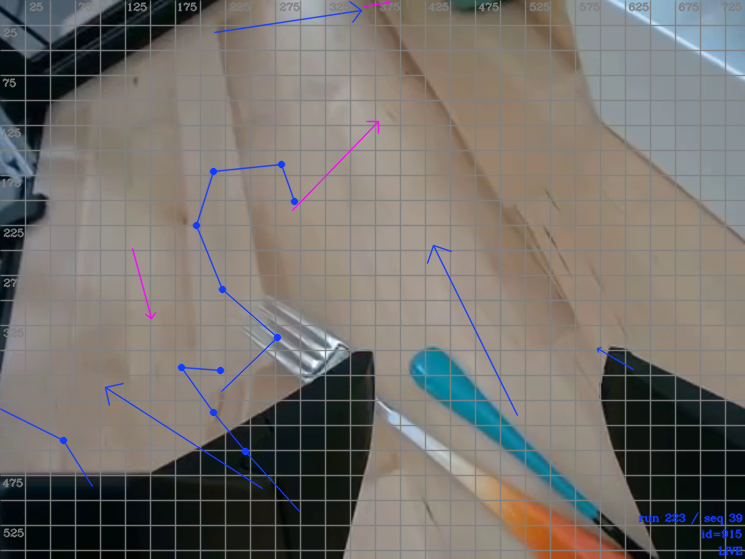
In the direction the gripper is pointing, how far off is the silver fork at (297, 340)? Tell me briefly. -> Roughly 131 millimetres.
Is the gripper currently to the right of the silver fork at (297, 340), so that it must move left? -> Yes
